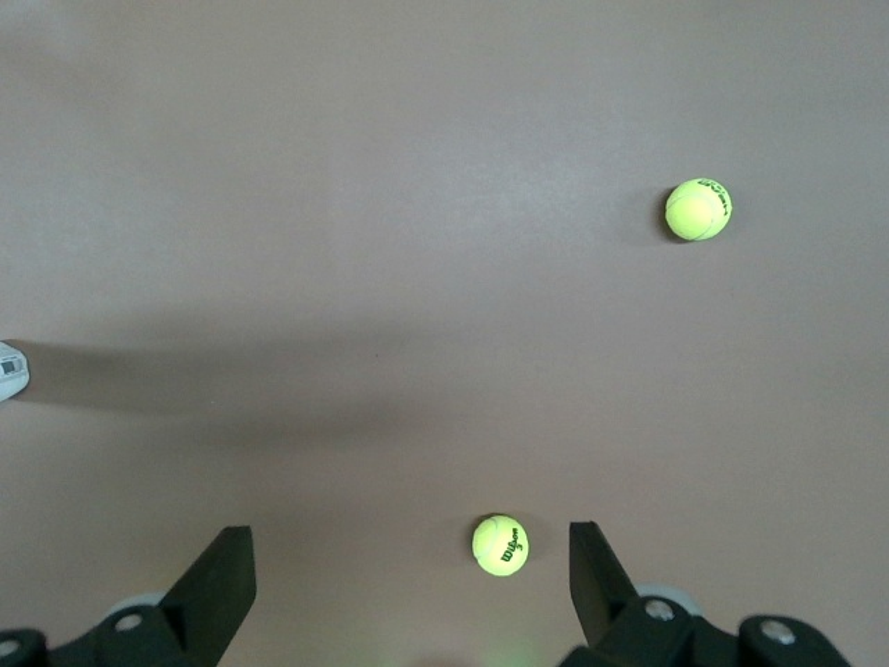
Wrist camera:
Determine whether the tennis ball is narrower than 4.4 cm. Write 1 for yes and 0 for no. 0
